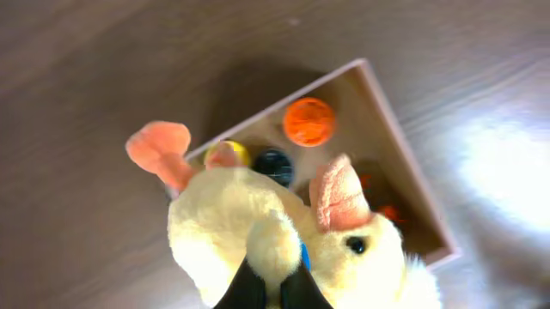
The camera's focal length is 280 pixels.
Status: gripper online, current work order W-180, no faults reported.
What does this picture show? A pale yellow plush animal with pinkish-orange ears is held by a dark gripper above an open box of small colourful round objects on a dark brown surface.
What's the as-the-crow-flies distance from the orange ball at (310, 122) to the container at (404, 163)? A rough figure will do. Best guess: 125 mm.
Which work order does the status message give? The current work order is W-180.
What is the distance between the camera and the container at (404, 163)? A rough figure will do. The camera is 325 mm from the container at (404, 163).
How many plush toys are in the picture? One
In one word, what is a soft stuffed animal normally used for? Play
